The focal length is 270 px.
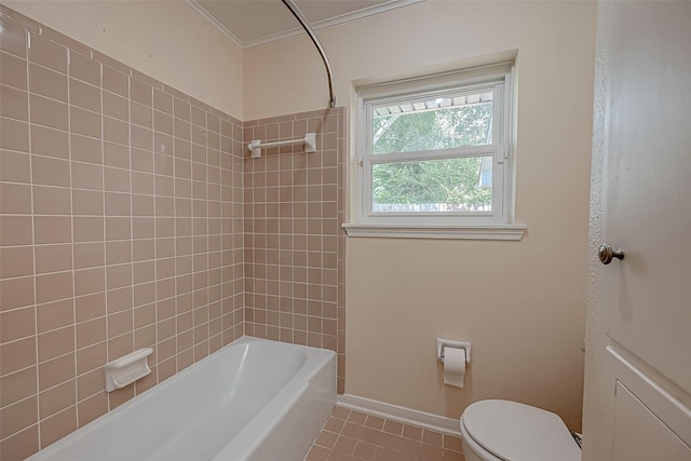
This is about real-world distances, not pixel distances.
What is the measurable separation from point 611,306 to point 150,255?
173 centimetres

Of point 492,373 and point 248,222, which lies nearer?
point 492,373

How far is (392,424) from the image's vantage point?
159cm

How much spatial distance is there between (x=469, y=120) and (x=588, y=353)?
4.26 ft

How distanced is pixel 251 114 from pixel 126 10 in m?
0.79

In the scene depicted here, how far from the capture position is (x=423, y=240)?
1.54 m

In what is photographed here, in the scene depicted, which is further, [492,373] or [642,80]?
[492,373]

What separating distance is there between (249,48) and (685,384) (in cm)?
243

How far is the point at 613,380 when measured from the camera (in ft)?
1.85

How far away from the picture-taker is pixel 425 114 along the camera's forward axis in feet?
5.44

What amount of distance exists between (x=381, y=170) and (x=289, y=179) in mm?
619

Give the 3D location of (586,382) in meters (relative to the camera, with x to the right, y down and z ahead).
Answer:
(0.63, 0.39, 0.70)

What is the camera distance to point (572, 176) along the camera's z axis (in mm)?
1271

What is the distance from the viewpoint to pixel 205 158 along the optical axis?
1645 mm

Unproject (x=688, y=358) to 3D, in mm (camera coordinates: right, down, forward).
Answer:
(480, 180, 377)

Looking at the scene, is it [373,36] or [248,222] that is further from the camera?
[248,222]

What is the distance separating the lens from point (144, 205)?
4.31 feet

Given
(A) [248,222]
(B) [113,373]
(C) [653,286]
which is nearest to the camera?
(C) [653,286]

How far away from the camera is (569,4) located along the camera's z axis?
49.2 inches

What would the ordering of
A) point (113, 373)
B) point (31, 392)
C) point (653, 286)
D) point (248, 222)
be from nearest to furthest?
point (653, 286), point (31, 392), point (113, 373), point (248, 222)

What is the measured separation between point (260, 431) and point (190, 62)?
1922 millimetres

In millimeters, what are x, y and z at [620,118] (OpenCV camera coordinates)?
(560, -229, 548)

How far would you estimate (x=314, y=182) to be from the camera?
1.76 meters
